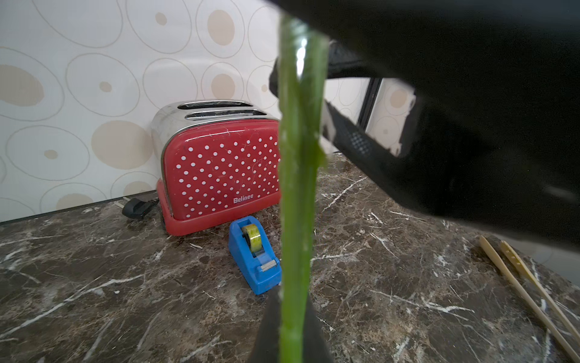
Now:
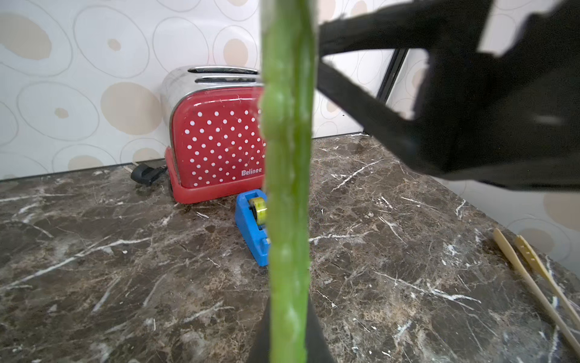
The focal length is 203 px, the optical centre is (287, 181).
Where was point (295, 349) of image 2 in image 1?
moved
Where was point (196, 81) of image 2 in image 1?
[186, 117]
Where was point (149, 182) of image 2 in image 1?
[141, 217]
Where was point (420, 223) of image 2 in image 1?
[410, 236]
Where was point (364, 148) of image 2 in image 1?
[351, 165]
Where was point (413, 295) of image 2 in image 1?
[409, 310]
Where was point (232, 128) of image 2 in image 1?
[222, 159]
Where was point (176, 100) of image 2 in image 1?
[168, 137]
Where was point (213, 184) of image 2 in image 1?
[205, 214]
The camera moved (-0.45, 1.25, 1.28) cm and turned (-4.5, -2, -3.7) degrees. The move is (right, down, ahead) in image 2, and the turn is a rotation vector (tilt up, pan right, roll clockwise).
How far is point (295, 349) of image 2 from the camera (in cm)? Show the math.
Same point in image 1: it moved, so can't triangulate
Depth by eye ≈ 5.9 cm
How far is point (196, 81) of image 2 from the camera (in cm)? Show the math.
Same point in image 1: (186, 117)
Lens distortion: small, but non-square pixels can throw off triangulation
Depth by eye ≈ 32.9 cm
